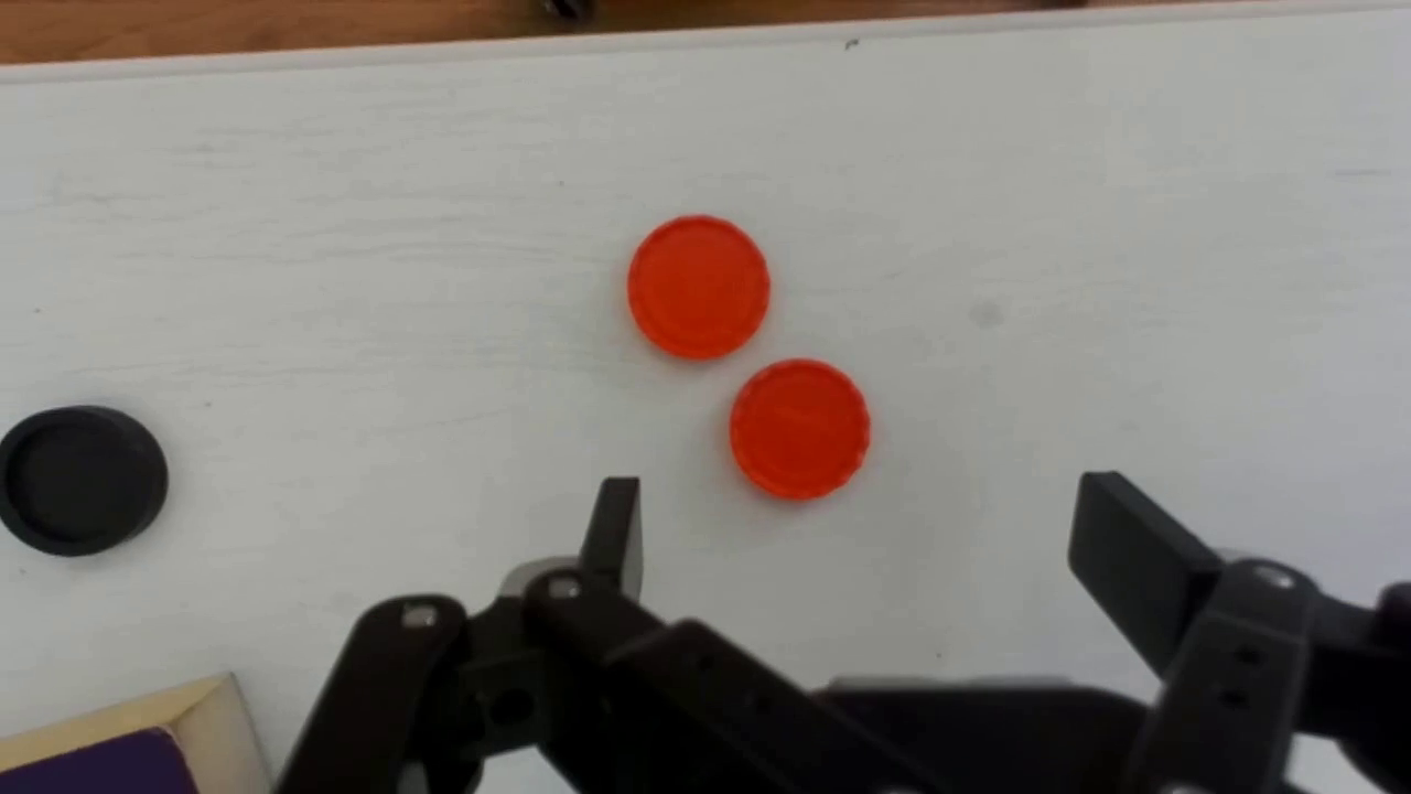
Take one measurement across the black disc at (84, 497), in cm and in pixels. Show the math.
Actual size ~ 3.1 cm
Edges: (84, 406), (84, 555)
Size in the image = 555 - 406 = 149 px
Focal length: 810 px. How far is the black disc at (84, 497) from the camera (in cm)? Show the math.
Depth = focal length * actual size / size in the image = 810 * 3.1 / 149 = 16.9 cm
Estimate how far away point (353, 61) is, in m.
0.173
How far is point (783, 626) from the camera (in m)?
0.188
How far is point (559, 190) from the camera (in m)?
0.178
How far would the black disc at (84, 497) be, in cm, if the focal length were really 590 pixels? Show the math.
Depth = focal length * actual size / size in the image = 590 * 3.1 / 149 = 12.3 cm
